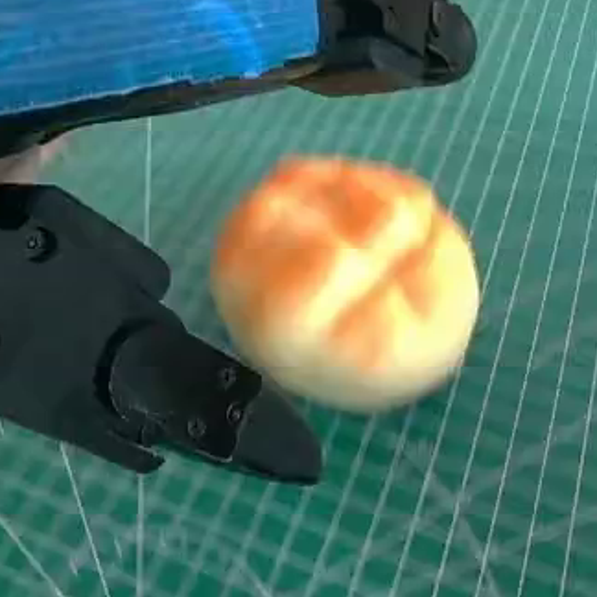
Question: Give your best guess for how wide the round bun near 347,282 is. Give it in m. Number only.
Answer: 0.078

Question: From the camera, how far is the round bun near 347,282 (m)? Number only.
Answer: 0.193

